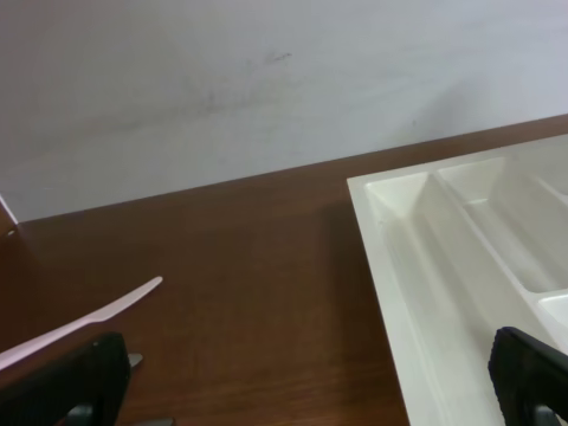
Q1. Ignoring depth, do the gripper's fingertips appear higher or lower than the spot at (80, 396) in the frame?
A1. Higher

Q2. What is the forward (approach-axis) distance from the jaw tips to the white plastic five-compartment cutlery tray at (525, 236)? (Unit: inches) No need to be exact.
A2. 10in

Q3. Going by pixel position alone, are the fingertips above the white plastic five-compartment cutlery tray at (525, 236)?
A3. No

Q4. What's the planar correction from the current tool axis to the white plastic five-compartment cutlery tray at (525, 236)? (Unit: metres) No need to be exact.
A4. Right by 0.20m / down by 0.11m

